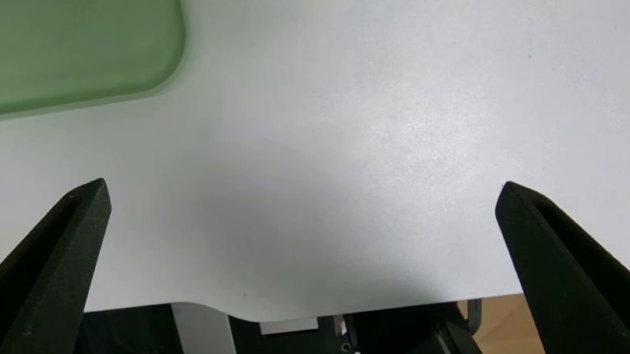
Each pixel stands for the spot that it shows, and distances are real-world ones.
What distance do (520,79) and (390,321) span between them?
0.582 ft

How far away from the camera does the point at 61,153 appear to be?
0.30 meters

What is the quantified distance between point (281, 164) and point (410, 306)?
5.45 inches

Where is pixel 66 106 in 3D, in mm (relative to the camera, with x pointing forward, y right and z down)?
(285, -145, -41)

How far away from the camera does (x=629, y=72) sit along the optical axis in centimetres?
30.7

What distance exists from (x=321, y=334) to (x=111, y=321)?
0.669 ft

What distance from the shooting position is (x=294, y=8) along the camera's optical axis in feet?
0.94

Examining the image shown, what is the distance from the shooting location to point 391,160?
12.40 inches

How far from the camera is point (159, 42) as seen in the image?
284mm

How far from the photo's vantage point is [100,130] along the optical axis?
299mm

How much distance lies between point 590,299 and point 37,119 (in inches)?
11.90

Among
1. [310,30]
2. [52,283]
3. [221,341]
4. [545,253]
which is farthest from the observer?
[221,341]

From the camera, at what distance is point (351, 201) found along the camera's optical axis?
32.2 cm

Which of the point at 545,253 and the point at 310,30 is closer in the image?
the point at 545,253

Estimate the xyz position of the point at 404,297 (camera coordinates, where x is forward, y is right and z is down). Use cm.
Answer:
(34.5, 5.9, 8.2)

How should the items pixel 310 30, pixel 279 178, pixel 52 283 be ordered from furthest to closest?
pixel 279 178
pixel 310 30
pixel 52 283

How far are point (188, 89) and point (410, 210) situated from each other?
0.508 ft

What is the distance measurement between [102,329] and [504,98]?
0.40m

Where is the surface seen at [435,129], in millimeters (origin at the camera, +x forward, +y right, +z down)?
(311, 70, -27)

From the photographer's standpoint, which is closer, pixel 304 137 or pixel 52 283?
pixel 52 283

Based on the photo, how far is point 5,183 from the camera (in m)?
0.30

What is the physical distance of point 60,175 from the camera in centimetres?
30.5
